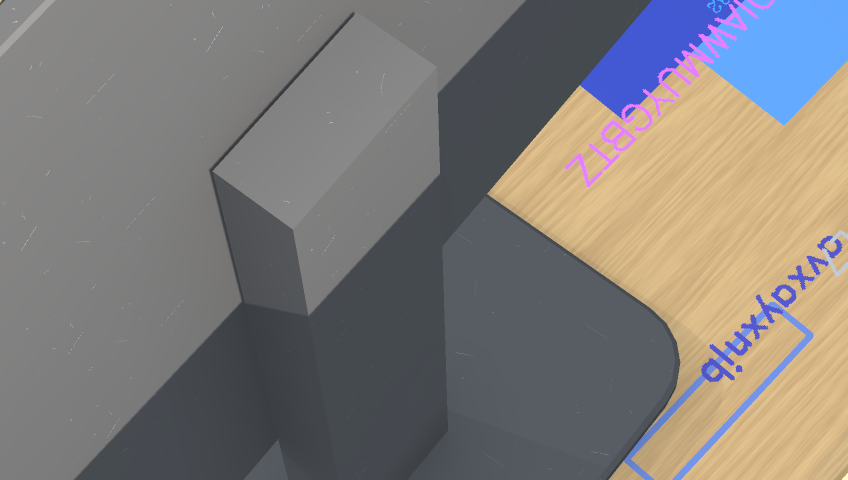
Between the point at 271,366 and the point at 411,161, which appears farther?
the point at 271,366

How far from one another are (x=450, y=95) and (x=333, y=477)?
0.13 metres

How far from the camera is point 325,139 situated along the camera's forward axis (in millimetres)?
536

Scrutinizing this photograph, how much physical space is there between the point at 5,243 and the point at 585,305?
1.224 ft

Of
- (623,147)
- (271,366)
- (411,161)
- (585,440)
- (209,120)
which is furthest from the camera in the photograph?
(623,147)

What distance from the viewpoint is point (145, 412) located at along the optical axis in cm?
59.9

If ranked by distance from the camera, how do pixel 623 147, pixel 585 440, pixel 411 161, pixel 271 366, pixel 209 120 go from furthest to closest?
1. pixel 623 147
2. pixel 585 440
3. pixel 271 366
4. pixel 411 161
5. pixel 209 120

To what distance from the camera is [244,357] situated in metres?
0.64

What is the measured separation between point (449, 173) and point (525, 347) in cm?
12.0

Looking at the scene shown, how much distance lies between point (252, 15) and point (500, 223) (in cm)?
33.0

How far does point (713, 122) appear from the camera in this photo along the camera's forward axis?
33.40 inches

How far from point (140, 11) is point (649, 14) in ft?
1.45

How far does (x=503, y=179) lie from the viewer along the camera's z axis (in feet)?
2.76

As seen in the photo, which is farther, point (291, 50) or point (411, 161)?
point (411, 161)

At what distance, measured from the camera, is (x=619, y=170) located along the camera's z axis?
2.759ft

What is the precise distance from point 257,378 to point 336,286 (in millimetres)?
91

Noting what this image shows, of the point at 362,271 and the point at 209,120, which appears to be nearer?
the point at 209,120

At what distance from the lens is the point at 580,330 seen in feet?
2.64

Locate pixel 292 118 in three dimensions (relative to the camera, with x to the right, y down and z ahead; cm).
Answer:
(-3.2, -2.9, 53.8)

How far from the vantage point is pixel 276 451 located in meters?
0.79

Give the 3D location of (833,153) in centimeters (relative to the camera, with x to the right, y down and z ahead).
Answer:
(15.5, -3.3, 84.2)

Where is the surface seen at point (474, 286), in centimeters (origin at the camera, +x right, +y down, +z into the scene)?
(1.8, 1.7, 81.2)

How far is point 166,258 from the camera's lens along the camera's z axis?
54.6 centimetres
